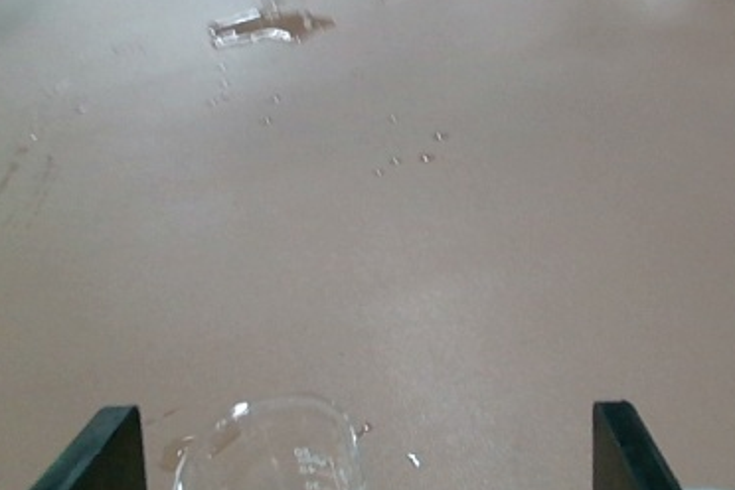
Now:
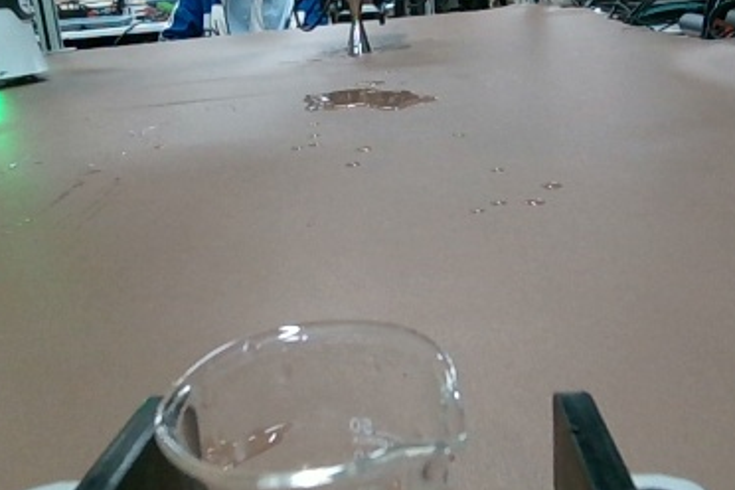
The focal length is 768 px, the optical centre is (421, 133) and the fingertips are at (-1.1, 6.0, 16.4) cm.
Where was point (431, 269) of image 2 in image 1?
[349, 247]
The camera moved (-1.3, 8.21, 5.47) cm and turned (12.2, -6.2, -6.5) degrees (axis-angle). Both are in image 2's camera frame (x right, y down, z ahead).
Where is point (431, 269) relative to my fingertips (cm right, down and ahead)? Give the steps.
Match in image 1: (349, 247)
Lens distortion: small
Without the rotation = (349, 247) rotated by (-12.2, 6.2, 6.5) degrees = (408, 416)
Shift in y = 416 − 269 = 147 px
Pixels from centre = 416 − 133 = 283 px
Depth = (focal length × move down − pixels from centre × move ahead) ÷ shift = (768 × 8.21 − 283 × 5.47) ÷ 147 = (6305.28 − 1548.01) ÷ 147 = 4757.27 ÷ 147 = 32.4 cm
Right of the camera = (x − centre x) × depth ÷ focal length = (431 − 421) × 32.4 ÷ 768 = 0.4 cm
Down from the camera = (y − centre y) × depth ÷ focal length = (269 − 133) × 32.4 ÷ 768 = 5.7 cm
Offset = (right, down, depth) − fingertips = (0.4, 5.7, 32.4) − (-1.1, 6.0, 16.4) = (1.5, -0.3, 16.0) cm
If I closed now, would that point be between the fingertips? no
